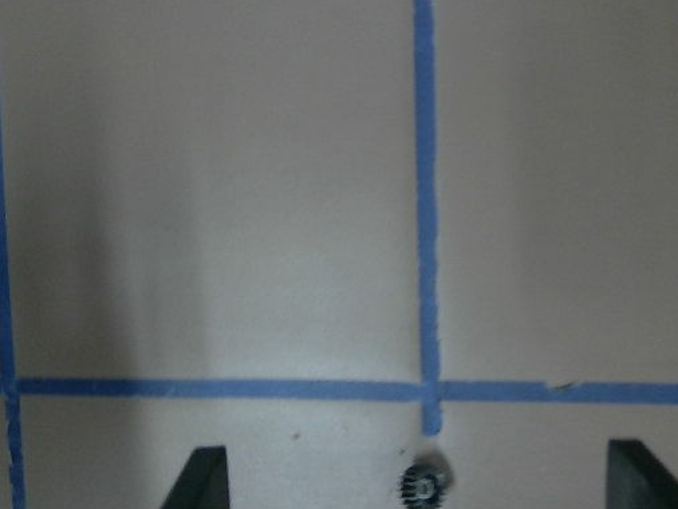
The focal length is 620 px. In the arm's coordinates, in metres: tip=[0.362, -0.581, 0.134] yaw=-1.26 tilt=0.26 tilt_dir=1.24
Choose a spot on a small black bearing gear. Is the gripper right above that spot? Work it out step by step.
Small black bearing gear: at (422, 482)
Going straight down, the gripper lands at: (456, 361)
Offset right in the picture ≈ -0.018 m
Offset up in the picture ≈ -0.060 m
Picture right, in the arm's axes = (cos(yaw), sin(yaw)) = (cos(-1.26), sin(-1.26)) = (0.306, -0.952)
Picture up, in the arm's axes = (-sin(yaw), cos(yaw)) = (0.952, 0.306)
Move = offset right × picture right + offset up × picture up = -0.018 × (0.306, -0.952) + (-0.060) × (0.952, 0.306) = (-0.063, -0.001) m
Target = tip + move = (0.362, -0.581) + (-0.063, -0.001) = (0.299, -0.582) m
Distance to move = √((-0.063)² + (-0.001)²) = 0.063 m
Lined up (within 0.02 m)? 0.063 ≥ 0.02, so no
